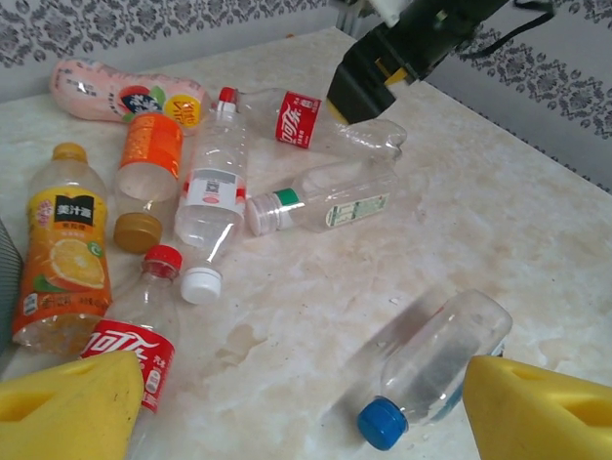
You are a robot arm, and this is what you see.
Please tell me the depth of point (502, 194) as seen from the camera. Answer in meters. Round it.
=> 0.54 meters.
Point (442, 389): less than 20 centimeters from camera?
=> No.
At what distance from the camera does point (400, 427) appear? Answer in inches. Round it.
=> Estimated at 11 inches.
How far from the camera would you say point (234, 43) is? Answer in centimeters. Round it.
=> 67 centimeters, roughly.
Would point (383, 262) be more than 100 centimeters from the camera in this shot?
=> No.
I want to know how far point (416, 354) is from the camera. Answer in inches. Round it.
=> Estimated at 12 inches.
